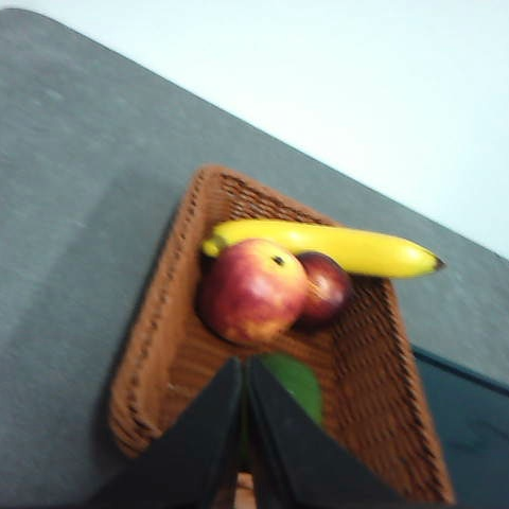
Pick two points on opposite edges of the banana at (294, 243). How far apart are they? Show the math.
True span: about 19.0 cm
Edges: (213, 233), (443, 263)
Span in the image = sqrt((443 - 213)^2 + (263 - 233)^2) = 232 px
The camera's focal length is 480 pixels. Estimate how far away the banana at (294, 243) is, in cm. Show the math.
Depth = focal length * true span / span in the image = 480 * 19.0 / 232 = 39.3 cm
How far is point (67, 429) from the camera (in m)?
0.253
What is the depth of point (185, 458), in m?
0.077
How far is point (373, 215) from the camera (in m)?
0.696
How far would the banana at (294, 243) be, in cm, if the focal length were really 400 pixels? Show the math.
Depth = focal length * true span / span in the image = 400 * 19.0 / 232 = 32.8 cm
